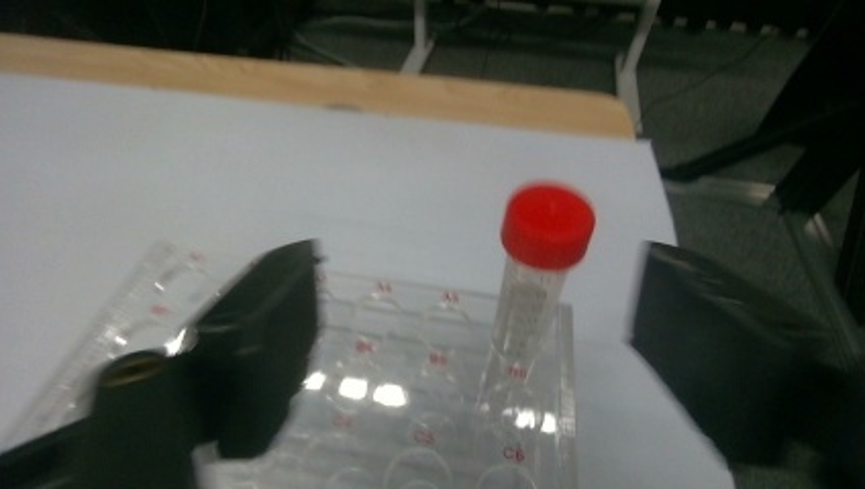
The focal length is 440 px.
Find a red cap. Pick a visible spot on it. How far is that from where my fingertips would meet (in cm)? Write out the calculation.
Where the fingertips would meet: at (466, 277), depth ≈ 11.2 cm
Red cap: at (547, 227), depth ≈ 9.9 cm
Forward = object depth − fingertip depth = 9.9 − 11.2 = -1.3 cm
Right of the fingertips ≈ 1.7 cm
Down from the fingertips ≈ -1.2 cm
Total distance = √(forward² + right² + down²) = √((-1.3)² + 1.7² + (-1.2)²) = 2.5 cm
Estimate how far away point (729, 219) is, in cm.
114.1
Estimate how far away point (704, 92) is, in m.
1.503
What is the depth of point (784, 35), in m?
1.755
